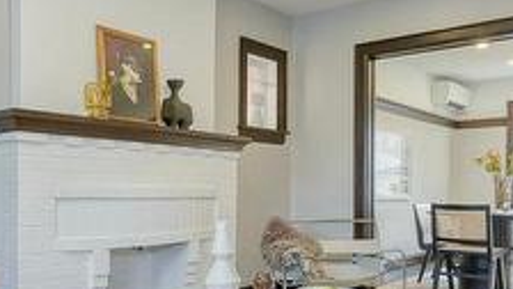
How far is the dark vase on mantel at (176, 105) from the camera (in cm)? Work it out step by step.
Edge pixels: (177, 77), (177, 129)
Physical size ≈ 34.8 cm
Apparent size = 129 - 77 = 52 px
Focal length ≈ 560 px
Depth = focal length * physical size / apparent size = 560 * 34.8 / 52 = 374.8 cm
